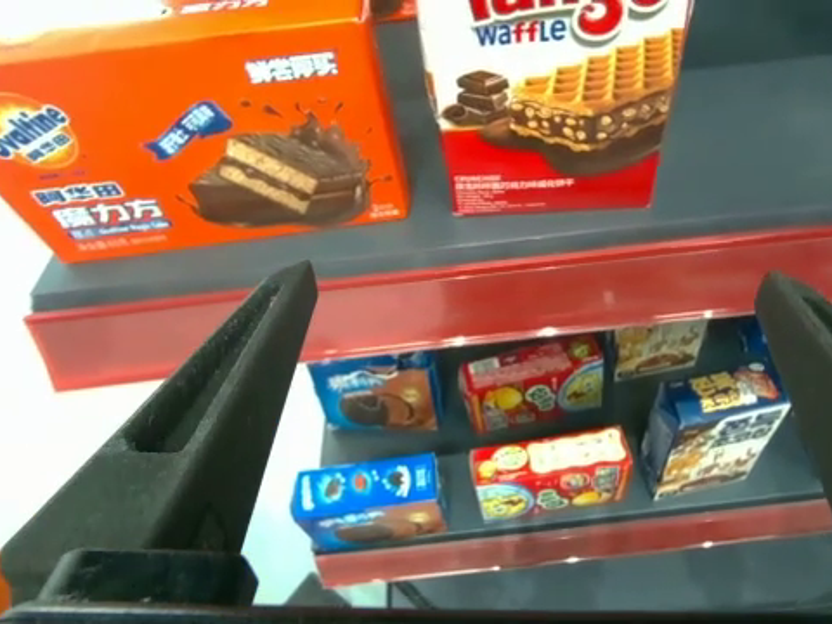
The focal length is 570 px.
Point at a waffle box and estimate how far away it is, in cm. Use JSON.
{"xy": [550, 70], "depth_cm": 21.5}
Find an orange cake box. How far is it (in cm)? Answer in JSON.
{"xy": [172, 123], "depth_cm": 22.3}
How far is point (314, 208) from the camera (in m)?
0.26
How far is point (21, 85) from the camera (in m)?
0.21
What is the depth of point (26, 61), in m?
0.20
